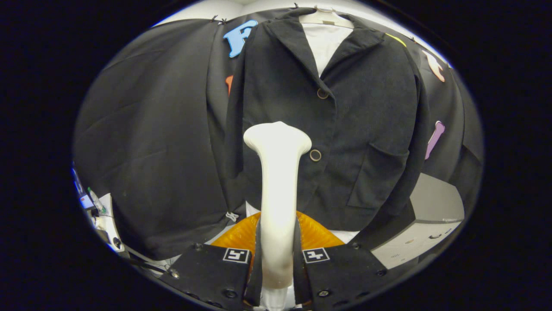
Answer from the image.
Could you estimate how far the surface at (210, 69) is from the camera? Answer in a sentence.
=> The range from the camera to the surface at (210, 69) is 0.647 metres.
Estimate the camera's range to the white garment steamer at (278, 172). Answer in a sentence.
=> The estimated depth of the white garment steamer at (278, 172) from the camera is 0.132 metres.
Compare the depth of the surface at (359, 98) and the surface at (231, 82). Which is farther? Answer in a sentence.
=> Looking at the surface at (359, 98) and the surface at (231, 82), the one further back is the surface at (231, 82).
how far the surface at (359, 98) from the white garment steamer at (278, 172)
Answer in a sentence.
=> The vector from the surface at (359, 98) to the white garment steamer at (278, 172) has a length of 0.201 metres.
I'd like to know the distance between the surface at (313, 84) and the surface at (231, 82). Answer in a sentence.
=> Measured in 3D, the distance from the surface at (313, 84) to the surface at (231, 82) is 0.231 metres.
What is the depth value of the surface at (343, 107)? Answer in a sentence.
=> The camera is separated from the surface at (343, 107) by 0.208 metres.
In terms of distance to the camera, which is greater: the surface at (241, 141) or the surface at (313, 84)? Answer in a sentence.
=> Looking at the surface at (241, 141) and the surface at (313, 84), the one further back is the surface at (241, 141).
